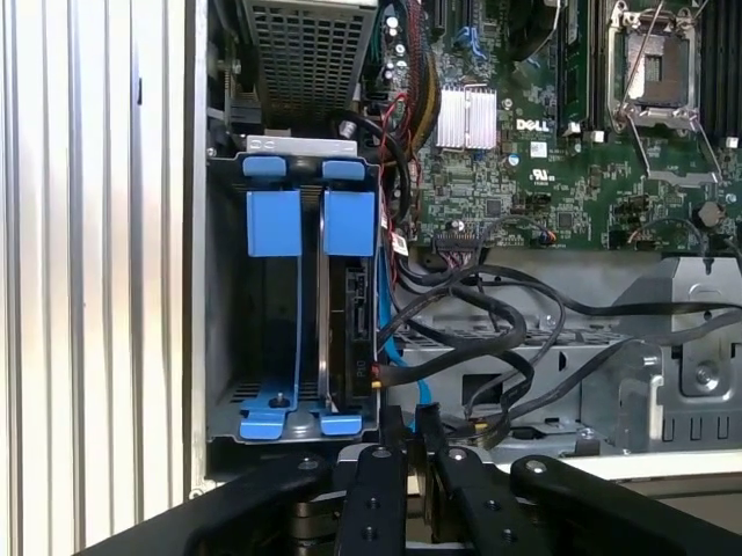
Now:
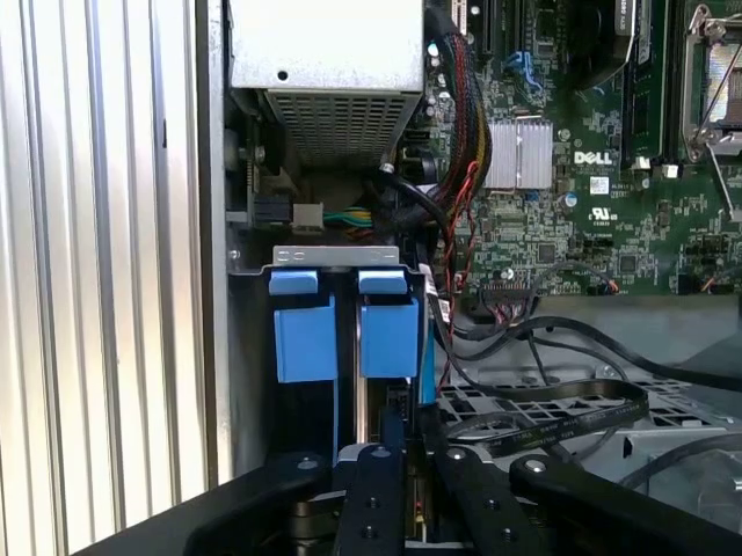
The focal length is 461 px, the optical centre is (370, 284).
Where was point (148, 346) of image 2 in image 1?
[118, 289]
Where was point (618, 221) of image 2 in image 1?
[555, 182]
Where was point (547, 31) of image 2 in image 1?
[492, 14]
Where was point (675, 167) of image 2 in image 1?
[601, 133]
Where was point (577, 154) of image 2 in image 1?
[519, 121]
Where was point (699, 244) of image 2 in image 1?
[625, 205]
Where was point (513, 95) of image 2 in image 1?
[462, 67]
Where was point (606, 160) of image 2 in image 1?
[544, 128]
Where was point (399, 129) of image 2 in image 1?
[358, 62]
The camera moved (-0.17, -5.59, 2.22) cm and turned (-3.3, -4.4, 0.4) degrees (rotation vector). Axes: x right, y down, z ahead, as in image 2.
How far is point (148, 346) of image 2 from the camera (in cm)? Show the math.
In image 1: (118, 289)
Lens distortion: small
Corrected for the turn = (118, 289) rotated by (3.3, 4.4, -0.4) degrees = (162, 264)
Shift in y = 264 - 346 = -82 px
Pixels from centre = 264 - 284 = -20 px
Depth = (focal length × move down - pixels from centre × move ahead) / shift = (461 × (-5.59) - (-20) × 2.22) / (-82) = (-2576.99 - (-44.4)) / (-82) = -2532.59 / (-82) = 30.9 cm
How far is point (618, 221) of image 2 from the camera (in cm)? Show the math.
In image 1: (555, 182)
Lens distortion: small
Corrected for the turn = (555, 182) rotated by (3.3, 4.4, -0.4) degrees = (600, 148)
Shift in y = 148 - 221 = -73 px
Pixels from centre = 148 - 284 = -136 px
Depth = (focal length × move down - pixels from centre × move ahead) / shift = (461 × (-5.59) - (-136) × 2.22) / (-73) = (-2576.99 - (-301.92)) / (-73) = -2275.07 / (-73) = 31.2 cm
